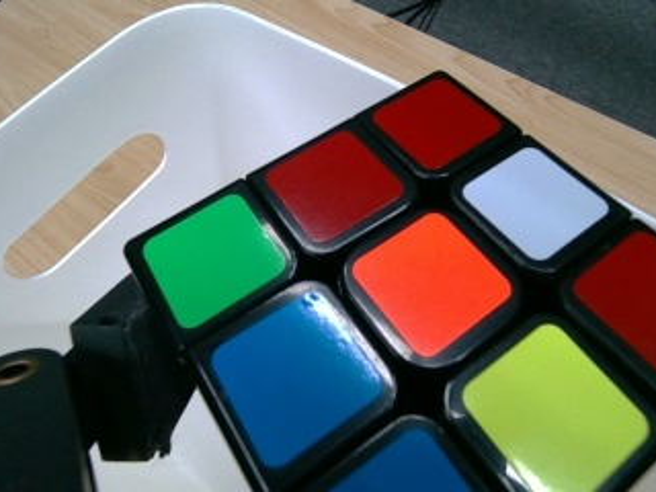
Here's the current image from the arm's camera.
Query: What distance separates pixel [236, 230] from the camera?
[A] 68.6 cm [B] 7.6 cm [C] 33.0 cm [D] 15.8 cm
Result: [B]
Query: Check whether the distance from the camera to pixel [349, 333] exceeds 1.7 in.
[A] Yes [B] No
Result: [A]
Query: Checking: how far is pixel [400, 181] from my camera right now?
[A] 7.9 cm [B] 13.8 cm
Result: [A]
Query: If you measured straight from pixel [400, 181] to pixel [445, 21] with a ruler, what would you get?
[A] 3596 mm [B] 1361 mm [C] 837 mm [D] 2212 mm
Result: [B]
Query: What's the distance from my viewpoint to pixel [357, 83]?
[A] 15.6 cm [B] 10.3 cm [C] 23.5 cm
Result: [A]
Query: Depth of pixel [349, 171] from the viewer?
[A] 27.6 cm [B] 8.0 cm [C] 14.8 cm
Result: [B]
